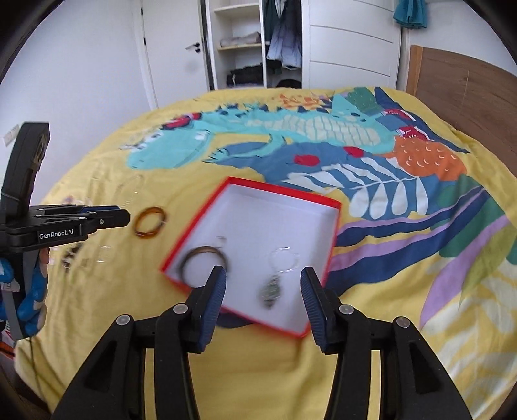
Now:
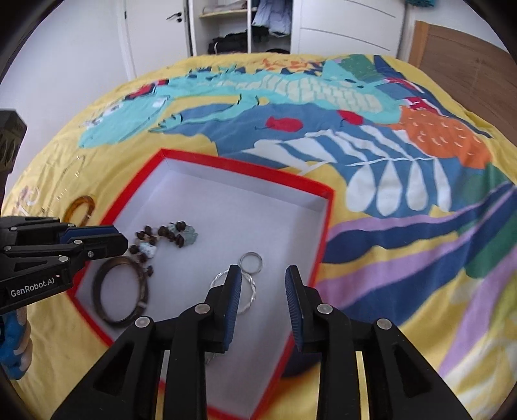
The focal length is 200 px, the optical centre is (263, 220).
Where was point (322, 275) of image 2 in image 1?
[335, 252]
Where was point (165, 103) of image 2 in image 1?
[208, 137]
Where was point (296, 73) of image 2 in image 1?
[310, 111]
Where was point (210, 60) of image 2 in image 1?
[232, 94]
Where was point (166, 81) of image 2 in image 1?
[200, 115]
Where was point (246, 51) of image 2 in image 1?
[261, 83]
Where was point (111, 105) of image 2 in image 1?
[150, 133]
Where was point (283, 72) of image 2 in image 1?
[299, 110]
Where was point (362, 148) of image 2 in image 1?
[361, 175]
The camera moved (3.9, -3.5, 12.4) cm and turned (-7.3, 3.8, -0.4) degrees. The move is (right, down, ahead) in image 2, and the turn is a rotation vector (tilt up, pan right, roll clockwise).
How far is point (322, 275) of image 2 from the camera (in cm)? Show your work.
Same point in image 1: (335, 252)
Lens distortion: small
With the camera's turn undone = (335, 252) rotated by (7.3, -3.8, 0.4) degrees = (319, 226)
Parallax in y = 226 - 275 = -49 px
Pixels from centre = 226 - 220 = 6 px
Depth = (focal length · move down - pixels from centre · move ahead) / parallax = (200 · (-3.5) - 6 · 12.4) / (-49) = (-700 - 74.4) / (-49) = -774.4 / (-49) = 15.8 cm
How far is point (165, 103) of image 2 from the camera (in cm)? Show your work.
Same point in image 1: (208, 137)
Lens distortion: too large to triangulate
Estimated depth ≈ 39.4 cm
